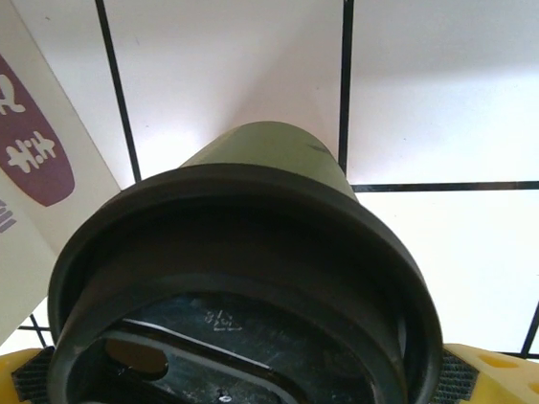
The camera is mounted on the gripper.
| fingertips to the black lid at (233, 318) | 4 centimetres |
